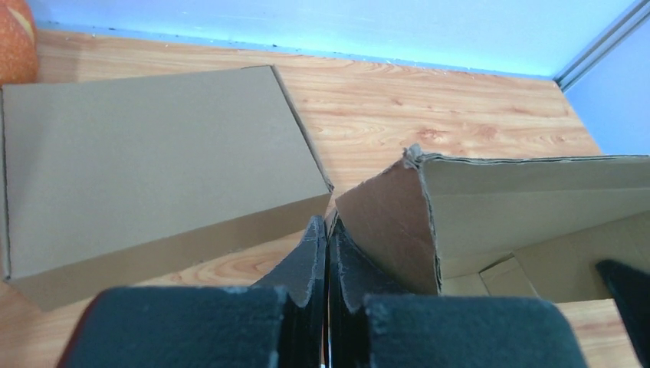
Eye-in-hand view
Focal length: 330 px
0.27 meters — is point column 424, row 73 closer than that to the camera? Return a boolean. False
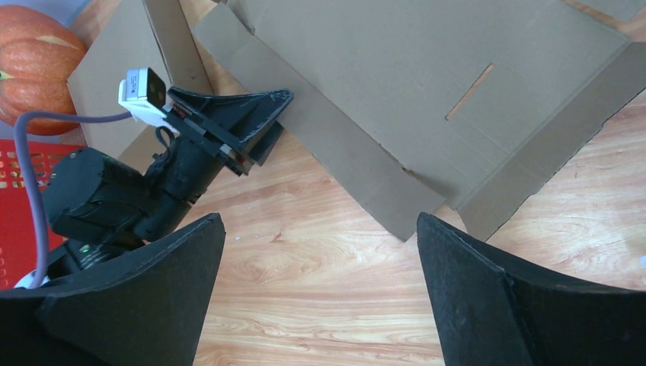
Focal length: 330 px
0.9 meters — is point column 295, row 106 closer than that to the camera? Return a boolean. True
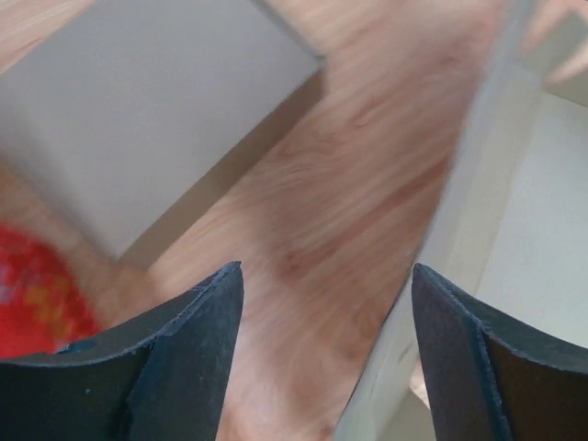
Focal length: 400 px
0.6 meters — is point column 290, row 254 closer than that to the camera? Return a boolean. True
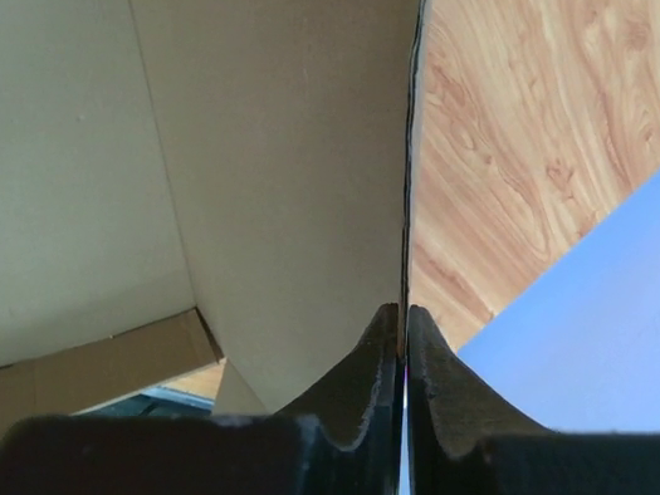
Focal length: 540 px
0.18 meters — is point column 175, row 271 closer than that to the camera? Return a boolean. False
